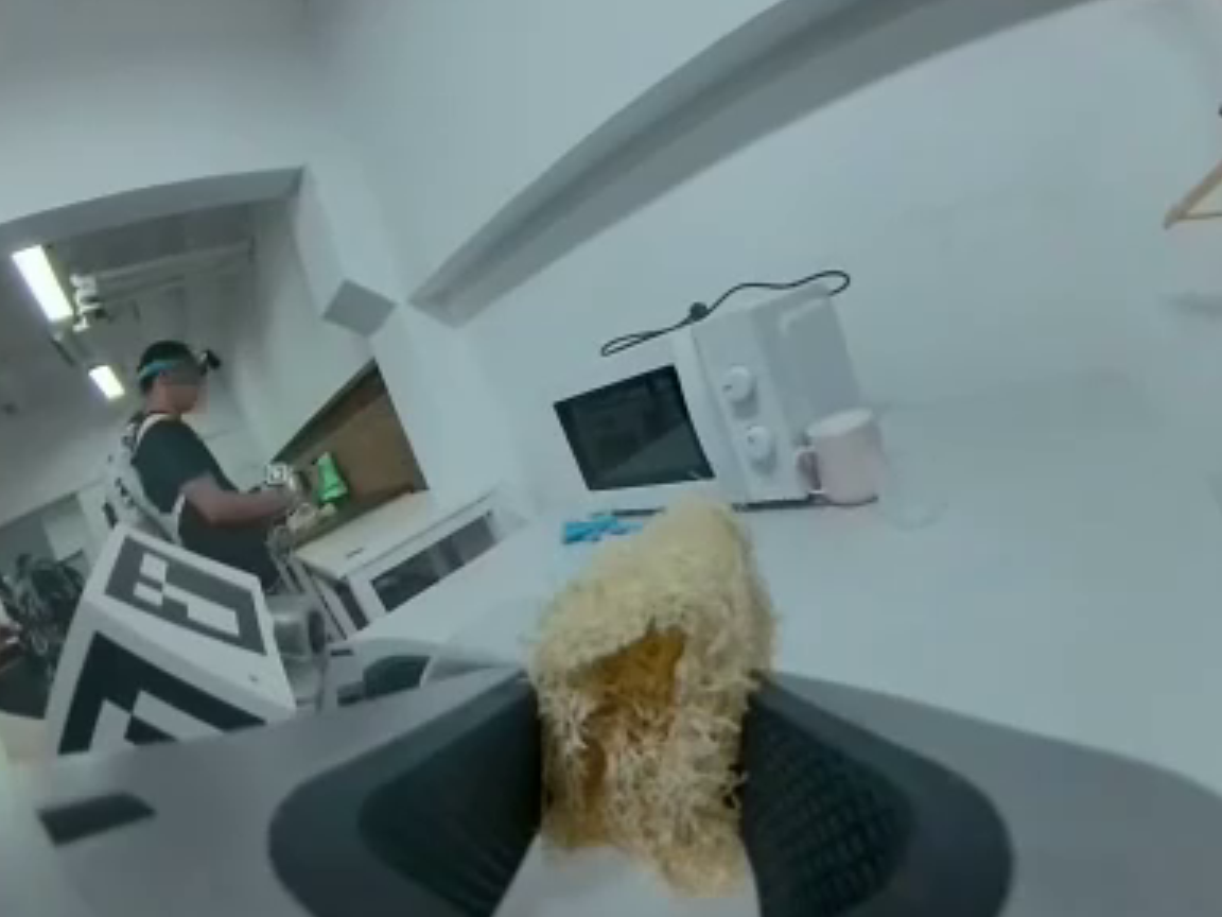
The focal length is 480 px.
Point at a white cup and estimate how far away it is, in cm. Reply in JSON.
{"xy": [841, 460], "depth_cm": 51.6}
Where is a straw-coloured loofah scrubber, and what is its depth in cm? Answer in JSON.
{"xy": [657, 651], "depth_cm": 8.7}
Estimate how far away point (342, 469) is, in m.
3.23
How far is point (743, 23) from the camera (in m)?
0.68
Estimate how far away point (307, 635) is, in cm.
15.1
